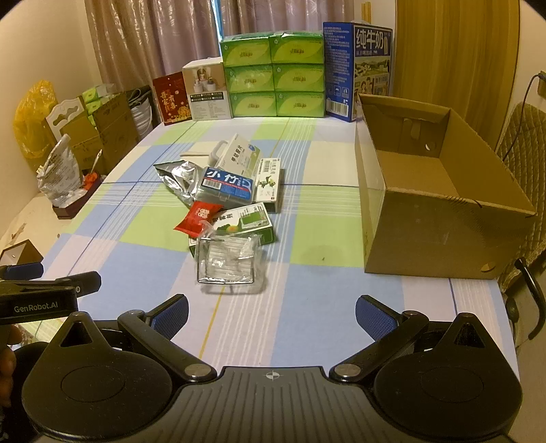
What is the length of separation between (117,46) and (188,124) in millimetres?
1457

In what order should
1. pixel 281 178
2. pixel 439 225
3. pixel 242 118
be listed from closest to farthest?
pixel 439 225
pixel 281 178
pixel 242 118

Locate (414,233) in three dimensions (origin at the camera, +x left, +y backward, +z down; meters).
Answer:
(-0.150, -0.241, -0.003)

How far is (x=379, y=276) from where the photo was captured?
0.300m

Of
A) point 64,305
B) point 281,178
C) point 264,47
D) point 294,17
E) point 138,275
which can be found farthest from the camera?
point 294,17

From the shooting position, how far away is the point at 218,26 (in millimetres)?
1125

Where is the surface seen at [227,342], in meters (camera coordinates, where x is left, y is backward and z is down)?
(0.048, -0.260, 0.116)

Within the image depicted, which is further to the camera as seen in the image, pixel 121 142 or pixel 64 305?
pixel 121 142

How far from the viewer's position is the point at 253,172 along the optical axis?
442mm

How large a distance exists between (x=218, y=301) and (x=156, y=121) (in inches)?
68.15

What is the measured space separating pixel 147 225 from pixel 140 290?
13.7 cm

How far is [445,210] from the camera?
21.0 centimetres

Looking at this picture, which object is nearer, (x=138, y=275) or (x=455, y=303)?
(x=455, y=303)

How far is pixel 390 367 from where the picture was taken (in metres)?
0.055

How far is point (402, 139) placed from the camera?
0.470 meters

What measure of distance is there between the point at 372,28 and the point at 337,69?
0.166 meters

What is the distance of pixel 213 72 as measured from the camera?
1.912 feet

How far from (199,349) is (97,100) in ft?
5.121

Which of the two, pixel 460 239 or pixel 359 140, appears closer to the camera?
pixel 460 239

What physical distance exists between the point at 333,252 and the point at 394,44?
0.687 m

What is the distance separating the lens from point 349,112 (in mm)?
596

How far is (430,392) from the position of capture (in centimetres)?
4.3

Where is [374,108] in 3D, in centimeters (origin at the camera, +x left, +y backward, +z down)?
(-20.5, -43.7, -25.6)
